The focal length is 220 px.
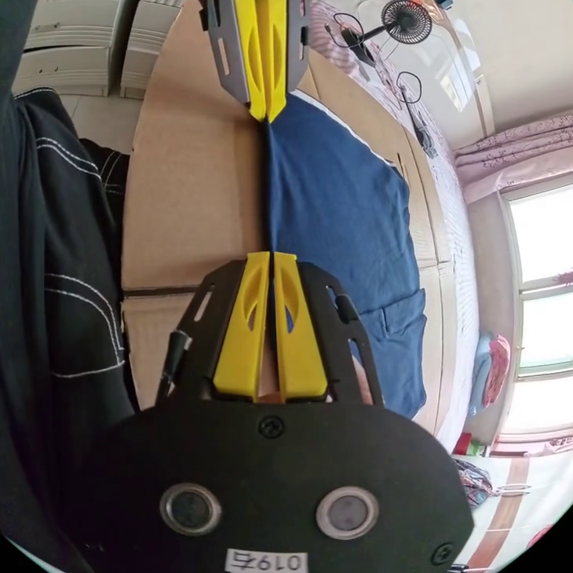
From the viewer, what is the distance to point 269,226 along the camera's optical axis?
344 mm

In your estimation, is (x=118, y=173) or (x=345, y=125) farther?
(x=345, y=125)

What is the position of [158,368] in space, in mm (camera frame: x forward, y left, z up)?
(255, 167, -113)

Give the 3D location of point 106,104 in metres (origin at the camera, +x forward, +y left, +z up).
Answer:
(0.826, 1.199, 1.170)

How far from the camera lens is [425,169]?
115.0 cm

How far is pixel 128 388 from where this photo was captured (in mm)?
234

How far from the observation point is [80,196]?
18.0cm

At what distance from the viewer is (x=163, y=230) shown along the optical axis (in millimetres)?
263

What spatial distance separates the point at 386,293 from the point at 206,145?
1.677 feet

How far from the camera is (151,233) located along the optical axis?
254 mm

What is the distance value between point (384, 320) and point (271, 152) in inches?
17.74

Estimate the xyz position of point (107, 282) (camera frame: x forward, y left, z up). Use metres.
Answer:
(0.217, 0.219, -0.002)

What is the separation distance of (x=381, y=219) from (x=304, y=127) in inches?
12.20

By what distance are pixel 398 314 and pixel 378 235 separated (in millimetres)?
215

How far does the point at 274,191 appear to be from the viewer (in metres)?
0.349

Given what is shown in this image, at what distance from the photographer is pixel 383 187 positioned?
580 mm

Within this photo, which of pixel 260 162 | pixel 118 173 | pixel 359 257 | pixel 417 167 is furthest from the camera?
pixel 417 167

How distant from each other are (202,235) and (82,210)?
169 mm

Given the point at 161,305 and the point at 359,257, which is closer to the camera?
the point at 161,305

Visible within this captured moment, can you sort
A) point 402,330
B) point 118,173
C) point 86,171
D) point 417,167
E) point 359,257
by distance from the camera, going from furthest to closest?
1. point 417,167
2. point 402,330
3. point 359,257
4. point 118,173
5. point 86,171

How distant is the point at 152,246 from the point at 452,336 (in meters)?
1.592

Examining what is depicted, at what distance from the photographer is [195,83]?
27.9cm

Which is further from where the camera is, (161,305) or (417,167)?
(417,167)
